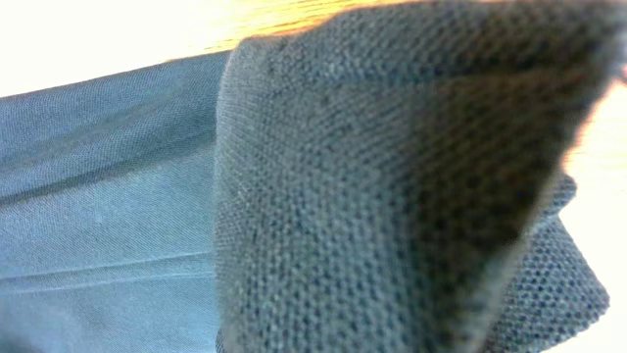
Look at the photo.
depth from camera for the point at 174,196
In centimeters, please. Reply in plain English.

About 16.1 centimetres.

depth from camera for the point at 112,228
In centimeters, please. Reply in plain English.

About 17.0 centimetres.

depth from camera for the point at 21,154
In centimeters, please. Reply in plain English.

About 16.7 centimetres.

depth from camera for the point at 70,132
In centimeters, please. Reply in plain English.

About 16.0 centimetres.

depth from camera for the point at 59,87
In centimeters, please. Reply in plain English.

About 15.6 centimetres.

depth from camera for the point at 105,238
In centimeters, please. Reply in plain English.

About 17.3 centimetres.

